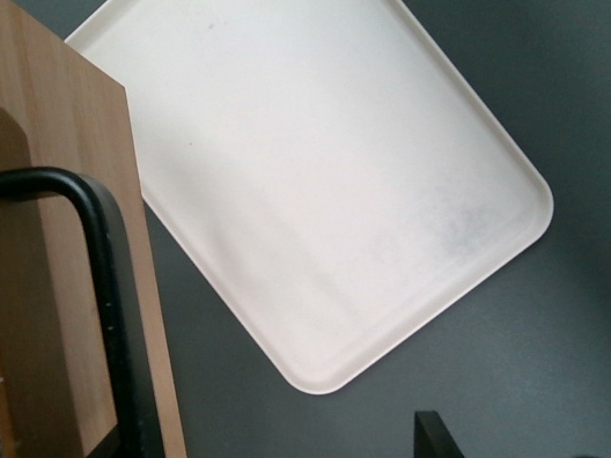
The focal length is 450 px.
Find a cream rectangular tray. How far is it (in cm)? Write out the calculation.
Pixel: (325, 167)
Opposite edges: (173, 236), (428, 36)
Apparent size = sqrt((428 - 173)^2 + (236 - 36)^2) = 324 px
Actual size ≈ 27.1 cm
Distance = focal length * actual size / apparent size = 450 * 27.1 / 324 = 37.6 cm
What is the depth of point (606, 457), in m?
0.376
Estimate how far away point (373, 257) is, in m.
0.380
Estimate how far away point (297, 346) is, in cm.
39.0
